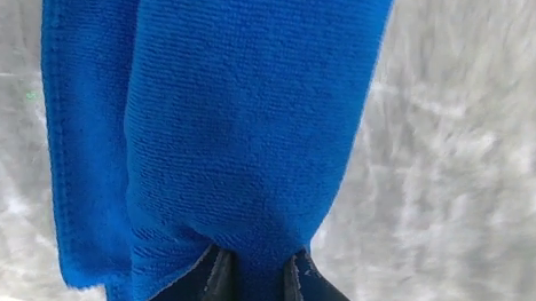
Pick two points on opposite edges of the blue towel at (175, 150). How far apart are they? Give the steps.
Actual span ~ 9.1 cm
Opposite edges: (50, 150), (349, 150)
Apparent span = 349 - 50 = 299 px
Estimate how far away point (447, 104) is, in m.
0.182
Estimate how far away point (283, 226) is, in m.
0.122
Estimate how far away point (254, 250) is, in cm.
12.3
